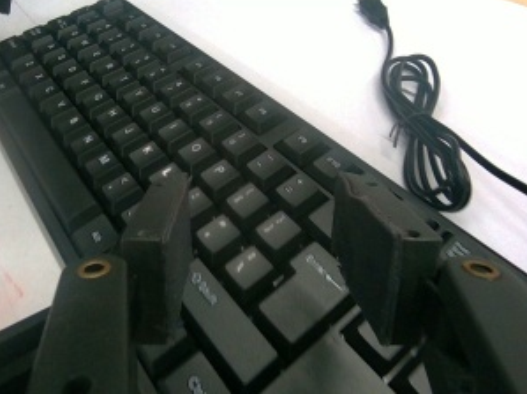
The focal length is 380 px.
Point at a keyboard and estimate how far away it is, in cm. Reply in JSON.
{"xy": [115, 108], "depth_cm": 20.6}
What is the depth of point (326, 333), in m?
0.127
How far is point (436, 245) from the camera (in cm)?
6.9
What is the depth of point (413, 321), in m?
0.073
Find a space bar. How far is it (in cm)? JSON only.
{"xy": [69, 196], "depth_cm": 17.2}
